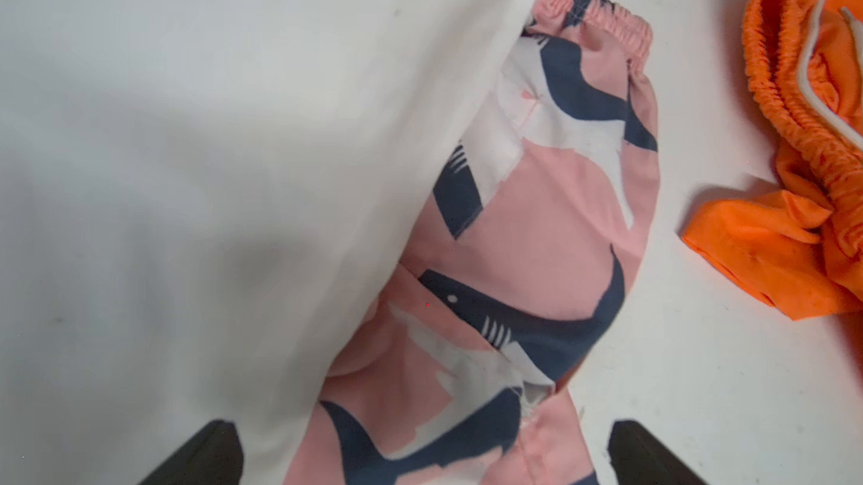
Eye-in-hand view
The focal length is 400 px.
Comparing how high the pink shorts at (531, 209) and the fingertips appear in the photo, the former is higher.
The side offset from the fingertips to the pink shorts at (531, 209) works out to 4.0 cm to the right.
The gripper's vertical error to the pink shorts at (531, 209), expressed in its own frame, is 1.8 cm up.
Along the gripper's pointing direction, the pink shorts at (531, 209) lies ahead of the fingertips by 7.8 cm.
